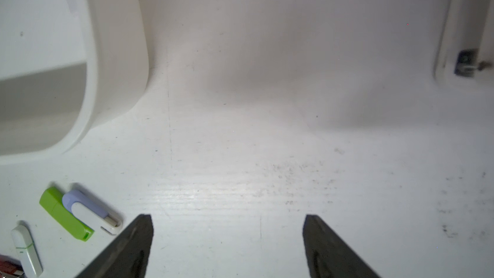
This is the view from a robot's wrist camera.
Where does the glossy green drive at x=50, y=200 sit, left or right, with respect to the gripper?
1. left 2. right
1.
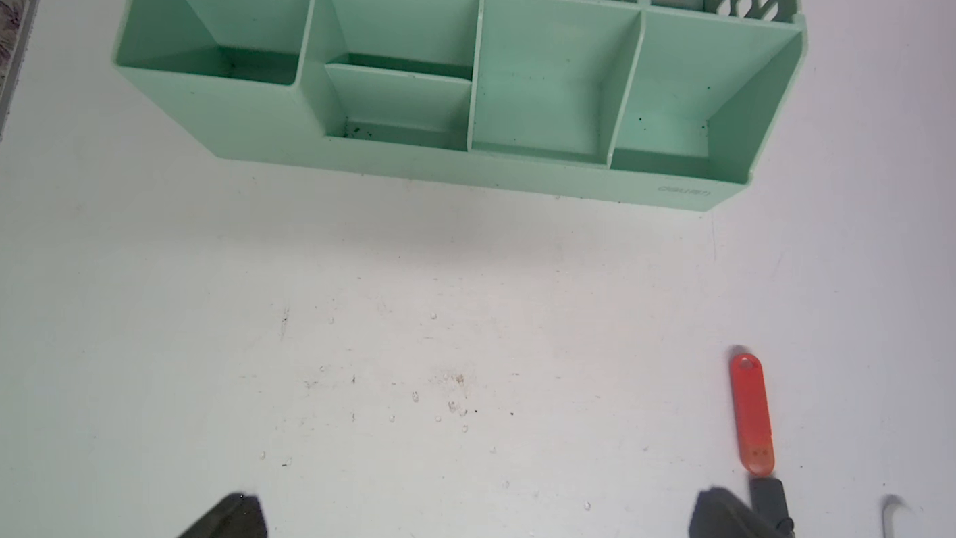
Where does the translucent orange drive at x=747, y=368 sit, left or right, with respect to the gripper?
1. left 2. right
2.
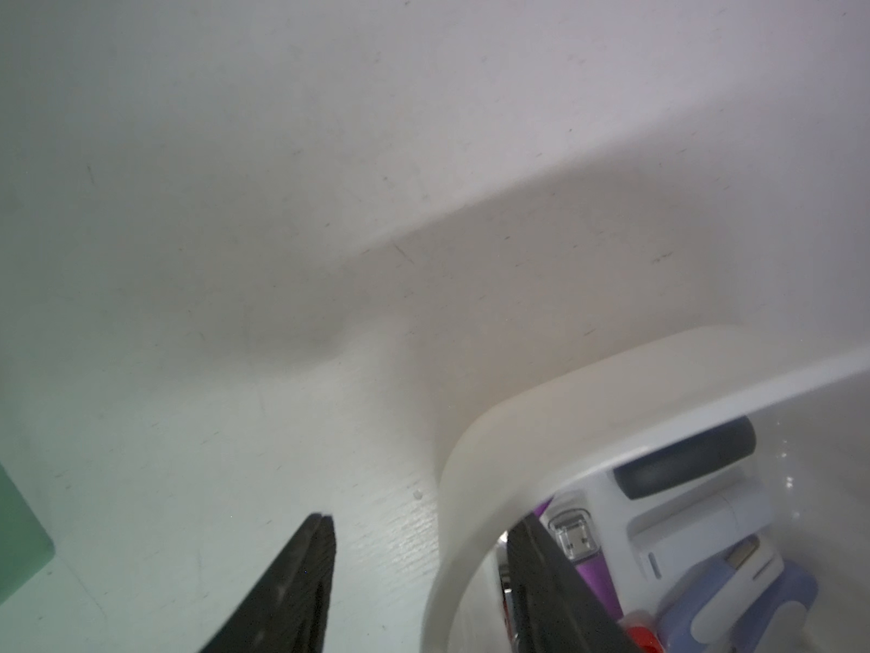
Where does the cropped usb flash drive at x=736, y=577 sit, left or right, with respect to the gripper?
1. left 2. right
2.
